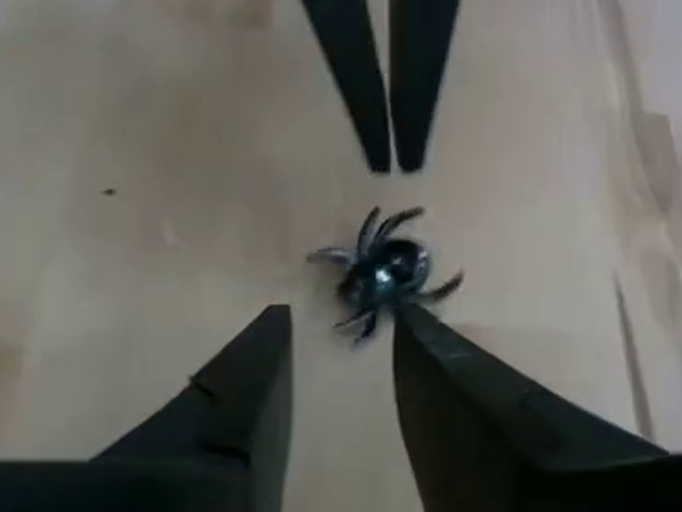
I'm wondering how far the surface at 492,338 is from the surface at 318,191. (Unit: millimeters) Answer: 52 millimeters.
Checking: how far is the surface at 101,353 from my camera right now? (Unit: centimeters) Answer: 12.3 centimeters.
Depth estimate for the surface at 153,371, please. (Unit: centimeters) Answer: 12.3 centimeters.
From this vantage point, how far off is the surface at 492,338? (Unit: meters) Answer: 0.136 meters.
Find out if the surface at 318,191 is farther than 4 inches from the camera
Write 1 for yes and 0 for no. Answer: 1
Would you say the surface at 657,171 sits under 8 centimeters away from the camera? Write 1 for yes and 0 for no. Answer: 0
